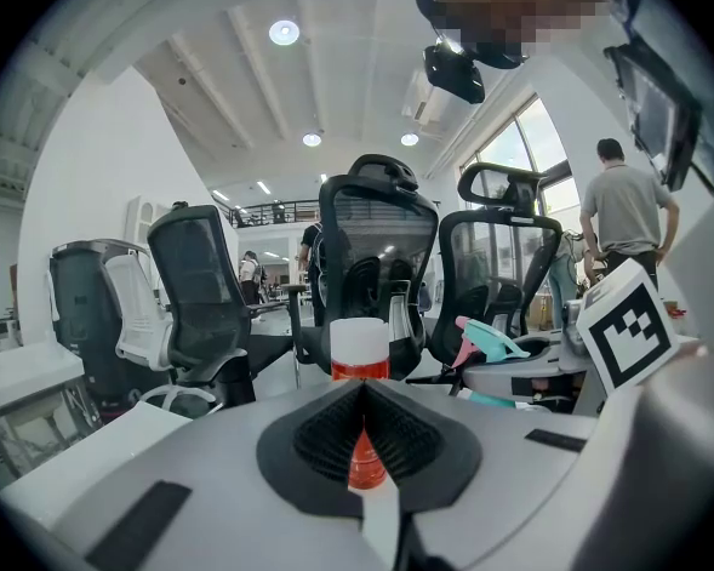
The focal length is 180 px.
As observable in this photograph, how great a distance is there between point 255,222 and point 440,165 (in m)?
5.880

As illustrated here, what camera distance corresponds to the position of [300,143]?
4.595 meters

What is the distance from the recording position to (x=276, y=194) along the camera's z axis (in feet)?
17.281

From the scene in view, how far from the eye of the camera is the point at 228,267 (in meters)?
0.512

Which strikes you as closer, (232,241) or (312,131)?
(232,241)

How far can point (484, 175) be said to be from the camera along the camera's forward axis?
0.479 m

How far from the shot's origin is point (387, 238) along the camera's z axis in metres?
0.634

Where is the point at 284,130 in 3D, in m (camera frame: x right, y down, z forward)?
(-2.088, -4.459, 4.131)

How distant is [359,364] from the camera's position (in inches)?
6.12

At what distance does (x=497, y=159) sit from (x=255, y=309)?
539.5cm

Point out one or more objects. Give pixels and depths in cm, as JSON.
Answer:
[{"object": "red bottle", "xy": [361, 350], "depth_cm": 15.6}]

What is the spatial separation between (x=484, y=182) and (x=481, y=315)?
0.506 m

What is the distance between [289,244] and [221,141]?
4.093 metres

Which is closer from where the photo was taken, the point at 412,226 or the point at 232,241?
the point at 412,226

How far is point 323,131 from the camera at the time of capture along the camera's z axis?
434.5 cm

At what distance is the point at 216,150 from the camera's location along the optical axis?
14.023ft

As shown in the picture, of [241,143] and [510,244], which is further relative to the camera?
[241,143]

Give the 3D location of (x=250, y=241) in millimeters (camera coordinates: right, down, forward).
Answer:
(-3143, -1292, 4898)
